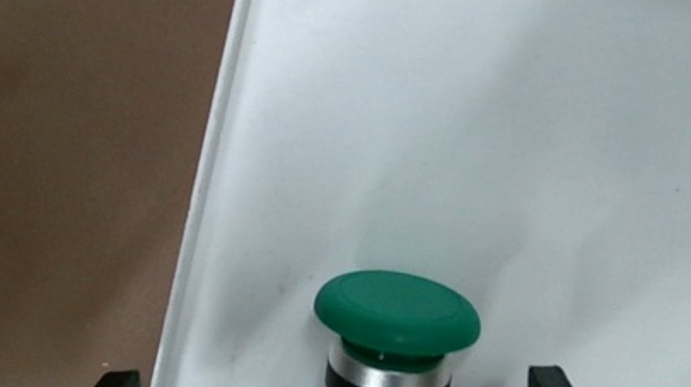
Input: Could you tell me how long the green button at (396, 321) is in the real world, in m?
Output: 0.039 m
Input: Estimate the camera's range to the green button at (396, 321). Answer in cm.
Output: 14.6 cm
